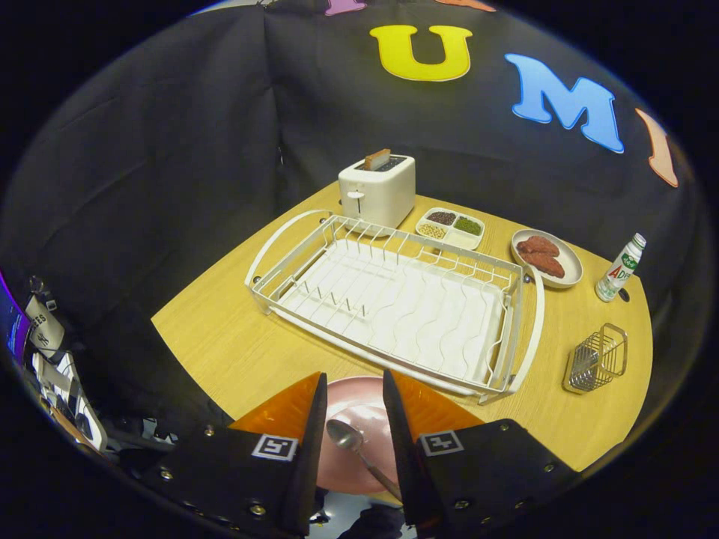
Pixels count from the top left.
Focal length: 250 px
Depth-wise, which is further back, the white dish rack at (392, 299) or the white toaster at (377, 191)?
the white toaster
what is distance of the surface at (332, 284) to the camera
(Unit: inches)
17.6 inches
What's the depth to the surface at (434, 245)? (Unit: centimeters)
42.6 centimeters
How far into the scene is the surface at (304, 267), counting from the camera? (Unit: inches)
19.2 inches
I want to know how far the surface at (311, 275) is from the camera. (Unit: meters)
0.472 meters
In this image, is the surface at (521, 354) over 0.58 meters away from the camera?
no
